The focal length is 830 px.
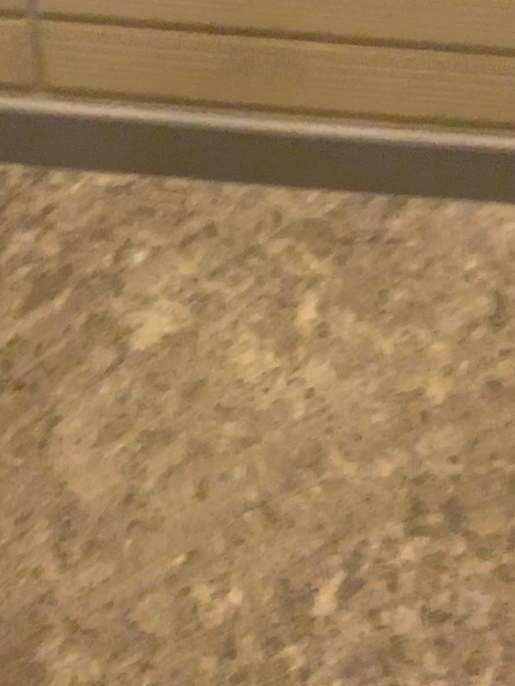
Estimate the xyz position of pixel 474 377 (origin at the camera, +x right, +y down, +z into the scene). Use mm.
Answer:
(729, 116, 2792)

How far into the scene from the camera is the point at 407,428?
2.58 meters

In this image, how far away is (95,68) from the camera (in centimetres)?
343

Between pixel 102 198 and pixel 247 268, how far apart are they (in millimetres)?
790

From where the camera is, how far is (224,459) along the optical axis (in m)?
2.44

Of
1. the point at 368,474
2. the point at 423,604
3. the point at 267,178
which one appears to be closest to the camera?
the point at 423,604

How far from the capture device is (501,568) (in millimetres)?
2186

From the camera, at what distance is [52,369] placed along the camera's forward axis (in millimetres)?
2702

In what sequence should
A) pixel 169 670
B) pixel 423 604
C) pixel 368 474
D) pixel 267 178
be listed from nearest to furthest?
pixel 169 670
pixel 423 604
pixel 368 474
pixel 267 178

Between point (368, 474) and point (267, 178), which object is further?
point (267, 178)

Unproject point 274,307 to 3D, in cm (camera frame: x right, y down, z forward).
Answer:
(6, -13, 304)

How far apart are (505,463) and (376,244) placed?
1239mm

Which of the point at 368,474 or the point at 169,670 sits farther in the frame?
the point at 368,474

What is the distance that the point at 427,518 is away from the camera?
231cm

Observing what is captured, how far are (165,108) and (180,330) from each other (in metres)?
1.13

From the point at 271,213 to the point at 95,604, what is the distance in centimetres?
198

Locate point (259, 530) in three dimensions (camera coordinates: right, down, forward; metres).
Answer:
(0.01, 0.50, 2.24)

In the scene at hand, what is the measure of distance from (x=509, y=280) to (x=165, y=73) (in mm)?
1634

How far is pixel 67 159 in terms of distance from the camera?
3.66 meters

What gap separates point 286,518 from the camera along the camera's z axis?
2.28 m

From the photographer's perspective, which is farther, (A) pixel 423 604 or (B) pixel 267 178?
(B) pixel 267 178

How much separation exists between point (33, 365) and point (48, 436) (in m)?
0.34

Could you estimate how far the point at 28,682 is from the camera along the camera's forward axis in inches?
73.9
